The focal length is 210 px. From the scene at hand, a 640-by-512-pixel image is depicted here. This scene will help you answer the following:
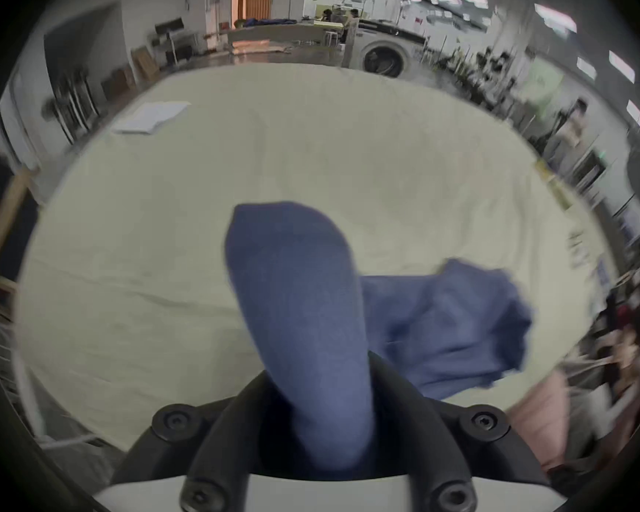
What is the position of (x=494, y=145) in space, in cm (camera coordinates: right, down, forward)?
(62.0, -39.1, 49.5)

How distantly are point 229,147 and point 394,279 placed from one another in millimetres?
326

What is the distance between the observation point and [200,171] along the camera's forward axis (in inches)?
10.74

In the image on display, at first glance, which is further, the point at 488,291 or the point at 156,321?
the point at 488,291

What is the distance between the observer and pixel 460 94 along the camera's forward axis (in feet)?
9.756

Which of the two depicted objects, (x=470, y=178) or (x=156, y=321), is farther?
(x=470, y=178)

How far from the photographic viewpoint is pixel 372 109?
430 millimetres

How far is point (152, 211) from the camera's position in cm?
23.3

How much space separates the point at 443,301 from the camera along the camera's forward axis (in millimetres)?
213

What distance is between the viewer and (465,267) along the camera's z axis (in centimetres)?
24.5

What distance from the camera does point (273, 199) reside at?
0.870 ft

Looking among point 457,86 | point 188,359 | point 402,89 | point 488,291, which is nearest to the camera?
point 188,359

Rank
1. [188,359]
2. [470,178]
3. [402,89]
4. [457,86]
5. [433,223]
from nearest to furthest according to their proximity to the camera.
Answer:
[188,359]
[433,223]
[470,178]
[402,89]
[457,86]

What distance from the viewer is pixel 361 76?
23.23 inches

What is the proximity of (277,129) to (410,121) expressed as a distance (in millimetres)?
344

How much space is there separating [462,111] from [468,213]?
674mm

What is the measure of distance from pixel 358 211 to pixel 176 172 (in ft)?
0.963

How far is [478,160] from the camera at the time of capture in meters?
0.408

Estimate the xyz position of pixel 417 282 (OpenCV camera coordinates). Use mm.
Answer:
(115, 33, 228)

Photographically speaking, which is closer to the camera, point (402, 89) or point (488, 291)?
point (488, 291)

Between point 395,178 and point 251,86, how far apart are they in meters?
0.496

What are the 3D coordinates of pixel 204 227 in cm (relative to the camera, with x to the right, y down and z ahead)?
(-14.4, -3.3, 23.3)

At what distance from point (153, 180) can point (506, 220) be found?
0.683 meters
